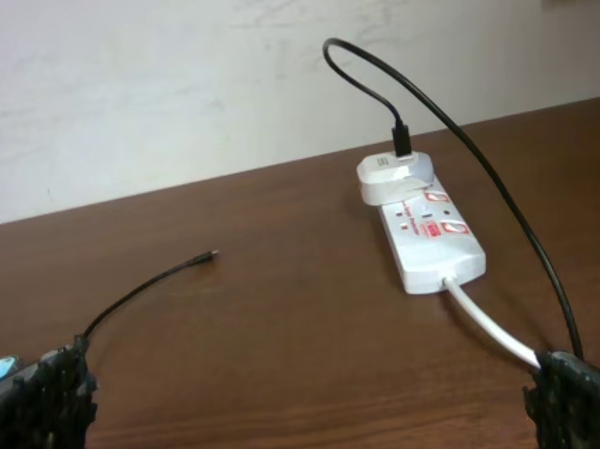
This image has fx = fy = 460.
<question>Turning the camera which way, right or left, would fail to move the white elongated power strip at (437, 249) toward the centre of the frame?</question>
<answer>left</answer>
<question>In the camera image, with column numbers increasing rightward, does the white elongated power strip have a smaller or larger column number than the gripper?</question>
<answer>larger</answer>
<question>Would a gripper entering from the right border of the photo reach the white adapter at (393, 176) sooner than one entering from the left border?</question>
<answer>yes</answer>
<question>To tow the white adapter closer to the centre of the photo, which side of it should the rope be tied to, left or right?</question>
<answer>left</answer>
